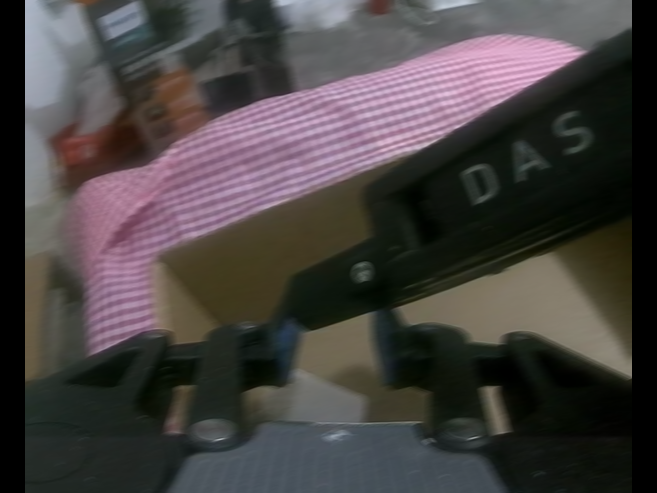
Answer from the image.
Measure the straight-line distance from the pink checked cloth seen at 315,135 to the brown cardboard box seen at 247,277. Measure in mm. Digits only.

182

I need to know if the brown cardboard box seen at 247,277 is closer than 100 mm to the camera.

nope

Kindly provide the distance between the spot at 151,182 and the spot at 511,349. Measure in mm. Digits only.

313

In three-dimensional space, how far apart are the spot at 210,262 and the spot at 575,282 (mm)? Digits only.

224

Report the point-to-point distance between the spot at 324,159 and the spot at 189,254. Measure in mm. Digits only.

188

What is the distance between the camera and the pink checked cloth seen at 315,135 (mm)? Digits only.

346

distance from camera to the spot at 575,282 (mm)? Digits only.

246

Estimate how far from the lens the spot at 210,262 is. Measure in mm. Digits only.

185

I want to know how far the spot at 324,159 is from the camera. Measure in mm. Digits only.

341

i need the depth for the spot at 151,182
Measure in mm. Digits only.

327

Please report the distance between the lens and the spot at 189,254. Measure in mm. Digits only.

177

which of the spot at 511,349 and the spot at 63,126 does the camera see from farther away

spot at 63,126

